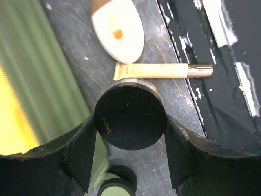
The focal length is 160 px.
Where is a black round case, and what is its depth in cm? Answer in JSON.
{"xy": [130, 114], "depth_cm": 13.1}
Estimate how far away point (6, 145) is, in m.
0.21
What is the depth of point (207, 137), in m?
0.22
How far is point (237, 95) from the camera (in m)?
0.20
